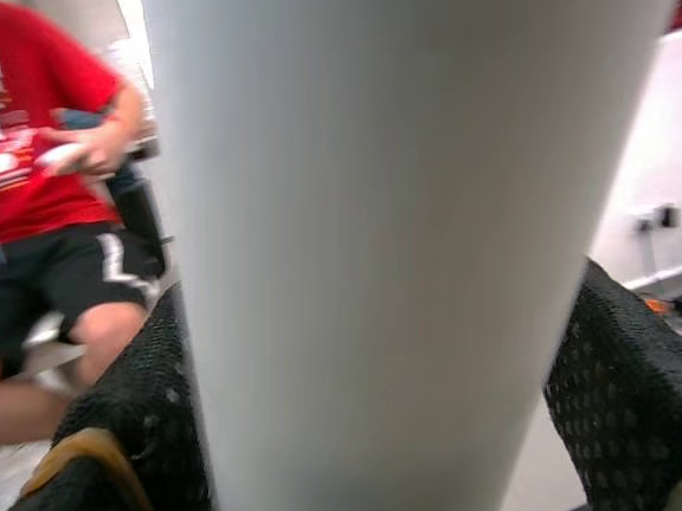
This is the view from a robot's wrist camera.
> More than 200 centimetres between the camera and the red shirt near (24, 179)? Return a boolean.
False
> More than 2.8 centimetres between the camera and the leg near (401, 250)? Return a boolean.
True
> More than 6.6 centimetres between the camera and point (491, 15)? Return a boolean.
False
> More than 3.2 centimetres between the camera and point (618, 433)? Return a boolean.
True
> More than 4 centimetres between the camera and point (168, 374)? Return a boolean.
True
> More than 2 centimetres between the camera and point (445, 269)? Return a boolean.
True
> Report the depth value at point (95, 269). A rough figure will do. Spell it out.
Ninety centimetres.
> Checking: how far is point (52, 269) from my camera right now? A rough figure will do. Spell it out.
Ninety-two centimetres.
